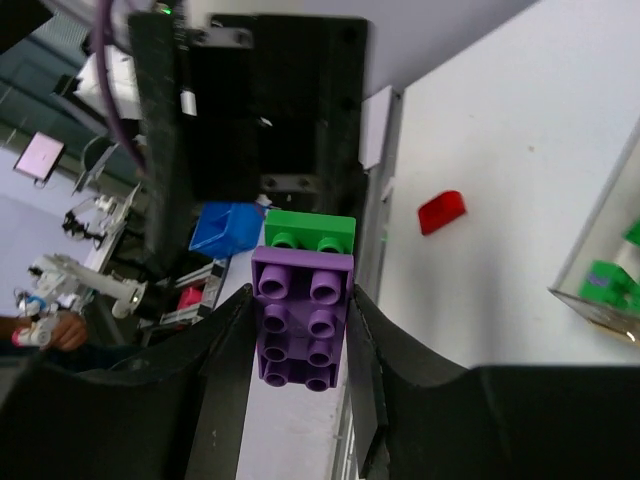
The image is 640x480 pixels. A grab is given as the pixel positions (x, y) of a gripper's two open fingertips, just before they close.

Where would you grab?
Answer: [[415, 235], [466, 188]]

